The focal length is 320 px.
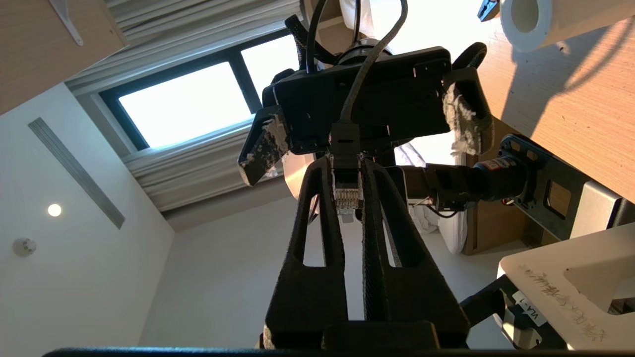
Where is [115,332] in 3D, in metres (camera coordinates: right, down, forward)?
(-1.321, 0.990, 2.050)

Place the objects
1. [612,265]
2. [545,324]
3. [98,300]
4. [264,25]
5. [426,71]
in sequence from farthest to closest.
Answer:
[264,25] → [98,300] → [612,265] → [545,324] → [426,71]

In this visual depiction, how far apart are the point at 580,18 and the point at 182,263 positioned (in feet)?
9.750

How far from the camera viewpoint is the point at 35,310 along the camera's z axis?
1620mm

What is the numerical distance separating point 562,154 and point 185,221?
124.51 inches

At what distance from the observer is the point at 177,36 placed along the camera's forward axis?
2.276 metres

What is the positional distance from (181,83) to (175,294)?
5.573ft

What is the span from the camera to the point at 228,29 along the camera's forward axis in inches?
91.03

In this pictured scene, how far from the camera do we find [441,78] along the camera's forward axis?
0.189 metres

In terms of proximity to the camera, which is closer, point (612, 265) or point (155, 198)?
point (612, 265)

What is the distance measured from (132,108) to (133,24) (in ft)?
2.448

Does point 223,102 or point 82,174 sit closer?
point 82,174

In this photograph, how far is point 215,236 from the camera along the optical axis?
9.580ft

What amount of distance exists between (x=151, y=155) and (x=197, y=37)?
1.113m

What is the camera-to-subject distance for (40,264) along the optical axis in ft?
5.644

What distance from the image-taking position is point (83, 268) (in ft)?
6.490

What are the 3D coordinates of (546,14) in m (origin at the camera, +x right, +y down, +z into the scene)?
(0.201, -0.146, 0.280)

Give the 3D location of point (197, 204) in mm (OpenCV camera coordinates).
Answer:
(-1172, 235, 3080)

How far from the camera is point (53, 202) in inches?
76.06

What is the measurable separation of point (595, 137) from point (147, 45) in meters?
2.650

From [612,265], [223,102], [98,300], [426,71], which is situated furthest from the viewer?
[223,102]

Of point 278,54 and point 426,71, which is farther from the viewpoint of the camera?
point 278,54

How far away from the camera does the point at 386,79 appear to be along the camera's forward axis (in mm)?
199
